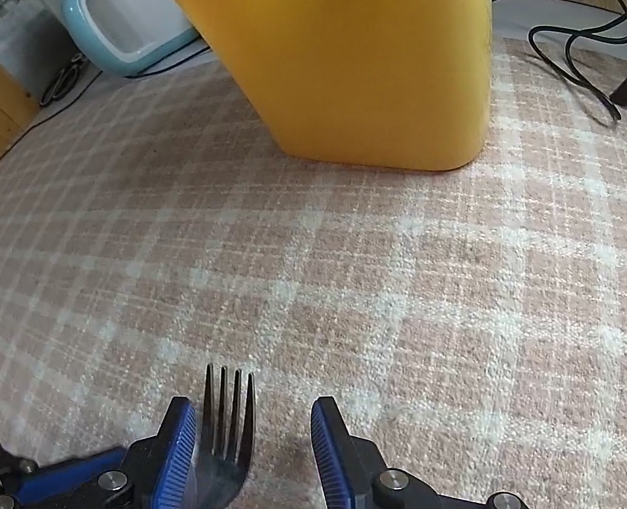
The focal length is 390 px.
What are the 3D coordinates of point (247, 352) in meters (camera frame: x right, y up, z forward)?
(-0.028, -0.042, 0.159)

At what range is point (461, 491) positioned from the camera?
107 mm

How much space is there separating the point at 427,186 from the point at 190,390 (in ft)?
0.480

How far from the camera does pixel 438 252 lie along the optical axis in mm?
159

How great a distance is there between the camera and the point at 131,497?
0.210ft

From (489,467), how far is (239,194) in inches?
7.11

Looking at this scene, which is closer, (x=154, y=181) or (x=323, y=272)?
(x=323, y=272)

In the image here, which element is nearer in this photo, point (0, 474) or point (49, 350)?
point (0, 474)

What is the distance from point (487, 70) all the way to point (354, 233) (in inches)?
3.89

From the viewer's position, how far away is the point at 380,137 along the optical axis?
172 mm

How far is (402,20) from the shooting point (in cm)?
11.3

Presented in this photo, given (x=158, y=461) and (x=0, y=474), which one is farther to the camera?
(x=0, y=474)

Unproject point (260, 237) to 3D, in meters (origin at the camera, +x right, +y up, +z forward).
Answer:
(-0.026, 0.008, 0.192)

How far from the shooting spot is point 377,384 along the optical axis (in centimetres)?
13.7

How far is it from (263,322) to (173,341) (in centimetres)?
4.8

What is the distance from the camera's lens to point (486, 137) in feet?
0.590

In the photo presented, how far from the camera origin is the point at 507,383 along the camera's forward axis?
0.404 ft
